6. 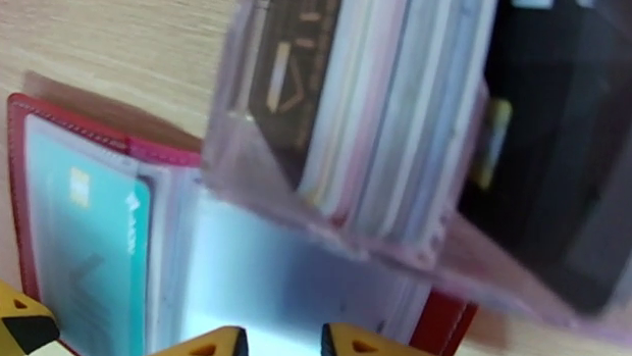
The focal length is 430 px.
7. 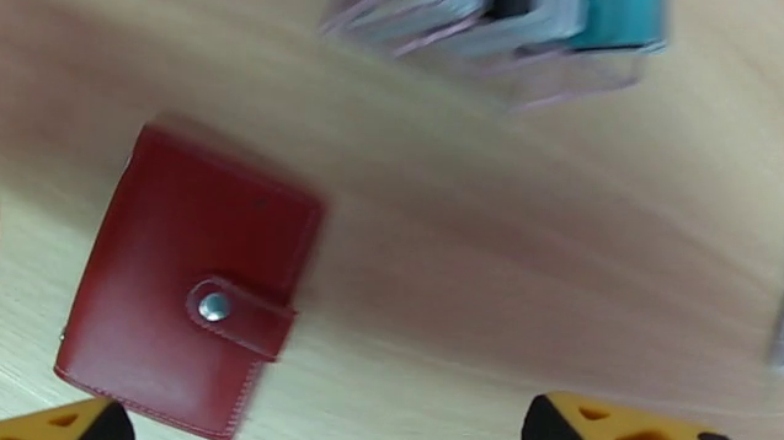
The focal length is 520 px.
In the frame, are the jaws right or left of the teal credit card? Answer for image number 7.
left
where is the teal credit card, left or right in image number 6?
left
